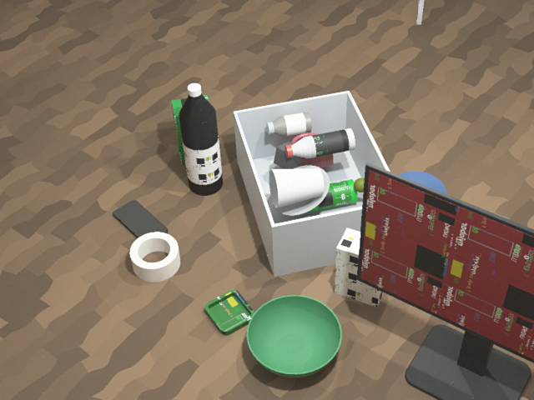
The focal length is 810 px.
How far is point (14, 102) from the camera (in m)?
2.335
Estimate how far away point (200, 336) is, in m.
1.755
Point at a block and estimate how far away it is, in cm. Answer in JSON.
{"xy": [284, 158], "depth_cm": 198.2}
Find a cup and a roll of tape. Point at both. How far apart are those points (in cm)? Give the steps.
Cup: pixel (294, 185), depth ≈ 185.3 cm
Roll of tape: pixel (158, 267), depth ≈ 182.9 cm
Offset in the image plane ≈ 35.9 cm
Depth offset = 185.3 - 182.9 = 2.4 cm
Total distance = sqrt(offset in the image plane^2 + depth offset^2) = sqrt(35.9^2 + 2.4^2) = 36.0 cm
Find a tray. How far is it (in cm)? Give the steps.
Pixel: (229, 312)
Edge pixels: (213, 323), (245, 300)
Size in pixels = sqrt((245 - 213)^2 + (323 - 300)^2) = 39 px
Physical size ≈ 8.9 cm
Distance from the camera = focal length * physical size / size in pixels = 810 * 8.9 / 39 = 184.8 cm
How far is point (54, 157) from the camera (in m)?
2.167
